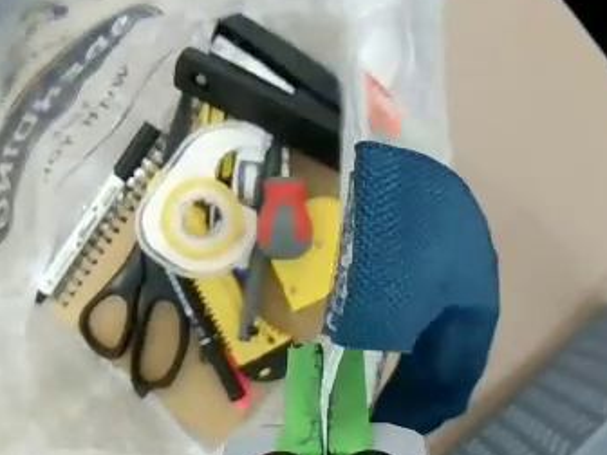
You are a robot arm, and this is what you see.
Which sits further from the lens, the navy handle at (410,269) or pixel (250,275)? pixel (250,275)
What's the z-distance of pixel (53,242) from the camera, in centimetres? 35.7
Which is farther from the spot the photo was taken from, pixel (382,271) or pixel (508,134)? pixel (508,134)
